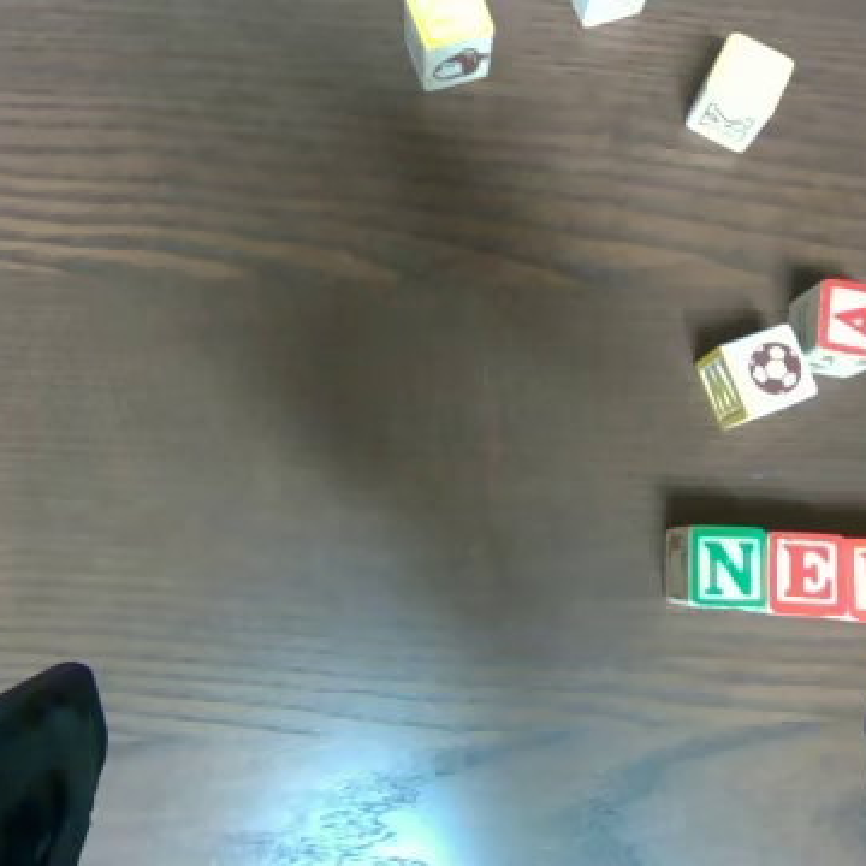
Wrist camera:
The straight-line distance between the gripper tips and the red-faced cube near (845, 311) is 267 mm.
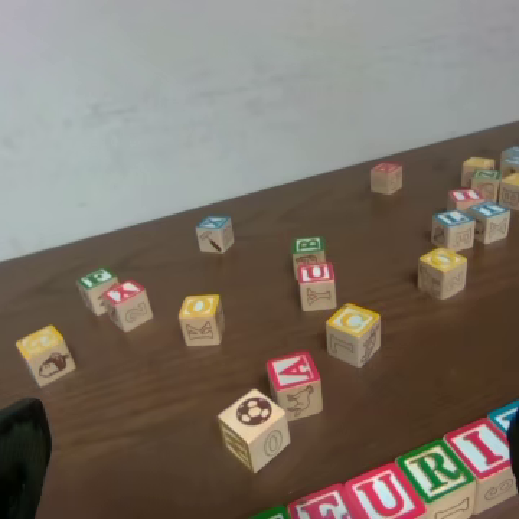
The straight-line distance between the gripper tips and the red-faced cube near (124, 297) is 336 mm.
